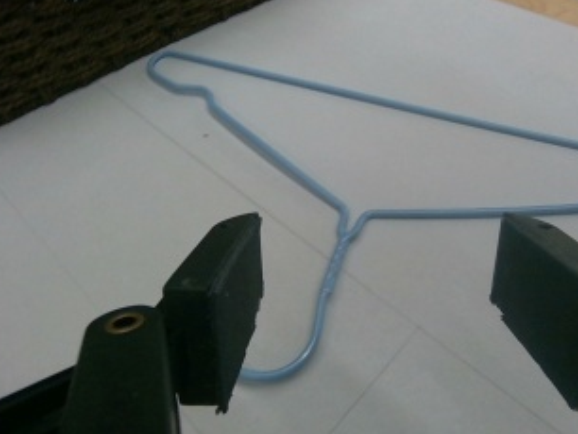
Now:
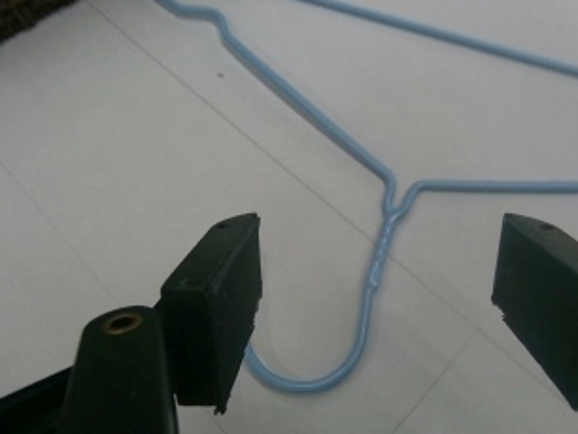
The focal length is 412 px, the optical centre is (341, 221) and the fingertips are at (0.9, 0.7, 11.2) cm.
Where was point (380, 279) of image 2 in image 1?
[333, 288]
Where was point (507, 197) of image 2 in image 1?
[442, 221]
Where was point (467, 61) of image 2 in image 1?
[409, 121]
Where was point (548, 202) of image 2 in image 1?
[476, 225]
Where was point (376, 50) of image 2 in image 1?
[335, 115]
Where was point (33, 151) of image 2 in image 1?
[40, 195]
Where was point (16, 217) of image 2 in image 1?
[20, 246]
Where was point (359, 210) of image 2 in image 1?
[317, 235]
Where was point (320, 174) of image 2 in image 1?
[285, 207]
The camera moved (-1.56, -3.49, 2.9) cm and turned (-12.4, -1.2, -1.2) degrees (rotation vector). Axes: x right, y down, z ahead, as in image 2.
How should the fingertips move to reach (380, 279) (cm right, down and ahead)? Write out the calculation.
Same point in image 1: (333, 288)
Lens distortion: small
With the camera's turn undone = (333, 288) rotated by (12.4, 1.2, 1.2) degrees = (341, 198)
Parallax in y = 198 - 279 = -81 px
Pixels from centre = 198 - 221 = -23 px
Depth = (focal length · move down - pixels from centre · move ahead) / parallax = (412 · (-3.49) - (-23) · 2.9) / (-81) = (-1437.88 - (-66.7)) / (-81) = -1371.18 / (-81) = 16.9 cm
Right of the camera = (x - centre x) · depth / focal length = (380 - 341) · 16.9 / 412 = 1.6 cm
Down from the camera = (y - centre y) · depth / focal length = (279 - 221) · 16.9 / 412 = 2.4 cm
Offset = (right, down, depth) - fingertips = (1.6, 2.4, 16.9) - (0.9, 0.7, 11.2) = (0.7, 1.7, 5.7) cm
Is that point where the fingertips would close? no
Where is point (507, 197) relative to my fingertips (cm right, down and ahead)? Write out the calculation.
Same point in image 1: (442, 221)
Lens distortion: small
With the camera's turn undone = (442, 221) rotated by (12.4, 1.2, 1.2) degrees = (455, 132)
Parallax in y = 132 - 197 = -65 px
Pixels from centre = 132 - 221 = -89 px
Depth = (focal length · move down - pixels from centre · move ahead) / parallax = (412 · (-3.49) - (-89) · 2.9) / (-65) = (-1437.88 - (-258.1)) / (-65) = -1179.78 / (-65) = 18.2 cm
Right of the camera = (x - centre x) · depth / focal length = (507 - 341) · 18.2 / 412 = 7.3 cm
Down from the camera = (y - centre y) · depth / focal length = (197 - 221) · 18.2 / 412 = -1.1 cm
Offset = (right, down, depth) - fingertips = (7.3, -1.1, 18.2) - (0.9, 0.7, 11.2) = (6.4, -1.8, 7.0) cm
Is that point where the fingertips would close? no
